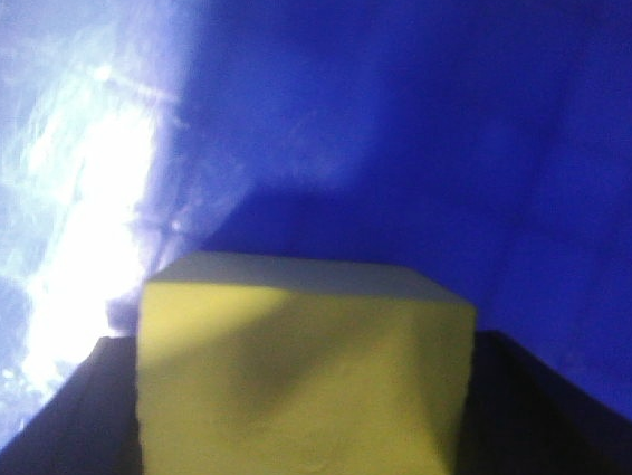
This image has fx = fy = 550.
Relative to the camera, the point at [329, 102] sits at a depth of 12 centimeters.
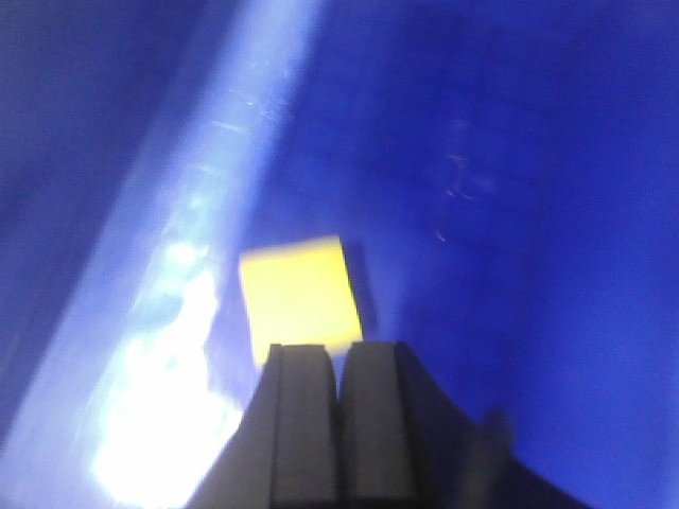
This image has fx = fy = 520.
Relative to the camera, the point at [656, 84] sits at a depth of 29 centimeters.
